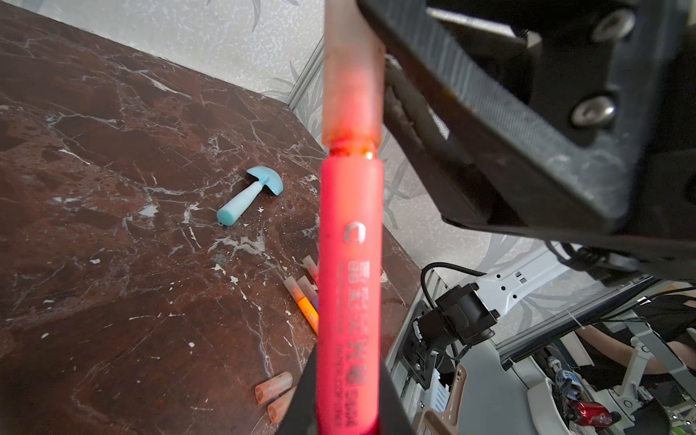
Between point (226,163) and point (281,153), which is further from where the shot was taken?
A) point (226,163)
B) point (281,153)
B) point (281,153)
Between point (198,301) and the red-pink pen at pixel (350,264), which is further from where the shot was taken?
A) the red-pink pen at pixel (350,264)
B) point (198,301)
B) point (198,301)
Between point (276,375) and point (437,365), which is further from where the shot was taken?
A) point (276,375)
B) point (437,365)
B) point (437,365)
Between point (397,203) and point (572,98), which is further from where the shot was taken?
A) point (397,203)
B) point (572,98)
A) point (397,203)
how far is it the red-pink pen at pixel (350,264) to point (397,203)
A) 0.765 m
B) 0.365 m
A) 0.765 m
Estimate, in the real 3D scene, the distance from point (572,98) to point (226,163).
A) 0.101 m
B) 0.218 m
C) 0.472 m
C) 0.472 m
